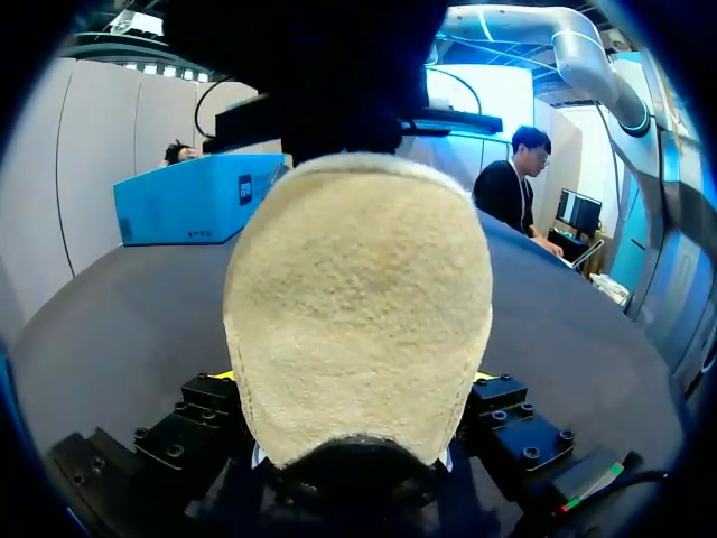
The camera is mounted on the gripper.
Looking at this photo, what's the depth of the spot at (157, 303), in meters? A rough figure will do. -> ~0.18 meters
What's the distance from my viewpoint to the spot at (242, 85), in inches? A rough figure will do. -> ~69 inches
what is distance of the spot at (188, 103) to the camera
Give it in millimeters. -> ~1448 millimeters
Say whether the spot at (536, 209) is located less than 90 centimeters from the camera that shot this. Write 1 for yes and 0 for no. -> 0
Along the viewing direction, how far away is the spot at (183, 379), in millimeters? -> ~115 millimeters
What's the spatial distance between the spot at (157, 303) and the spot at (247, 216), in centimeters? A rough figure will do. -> ~27 centimeters
